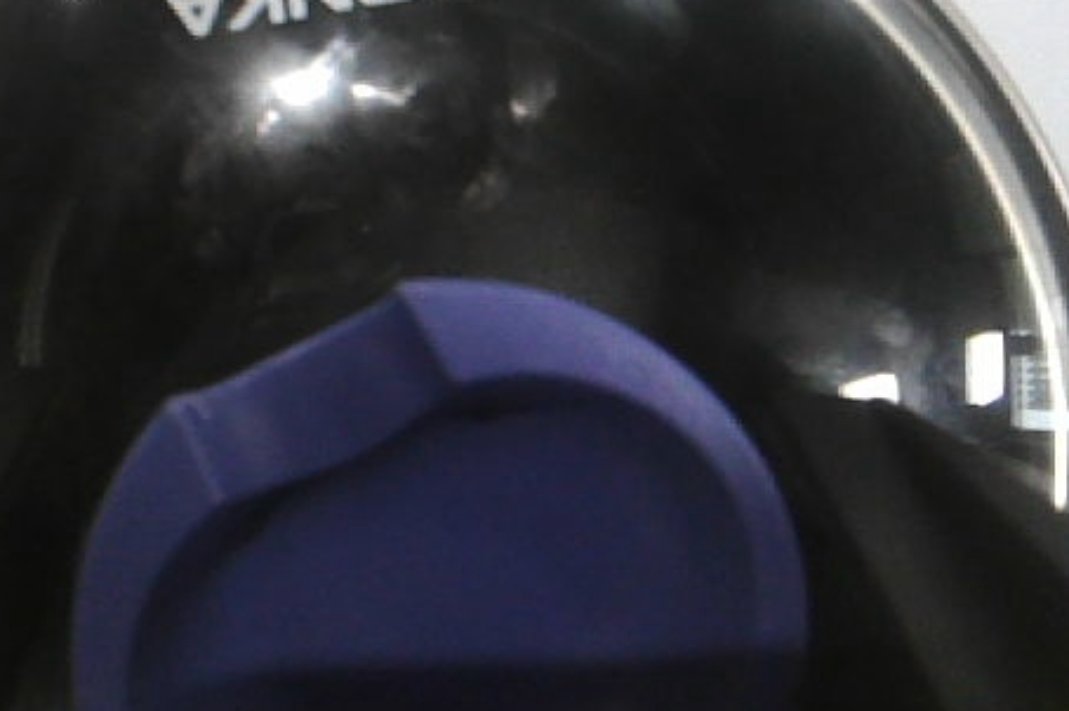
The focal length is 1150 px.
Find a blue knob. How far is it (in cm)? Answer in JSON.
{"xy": [434, 570], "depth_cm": 9.7}
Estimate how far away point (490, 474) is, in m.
0.096
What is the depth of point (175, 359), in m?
0.136
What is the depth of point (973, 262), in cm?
14.0
